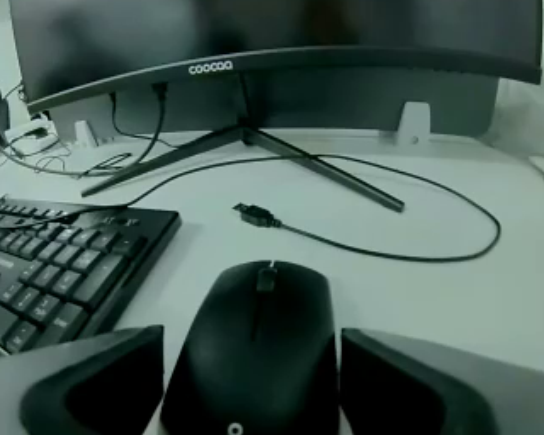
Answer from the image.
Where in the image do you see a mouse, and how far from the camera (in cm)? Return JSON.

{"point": [250, 395], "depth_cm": 7.9}

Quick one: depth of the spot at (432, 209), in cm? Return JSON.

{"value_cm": 19.3}

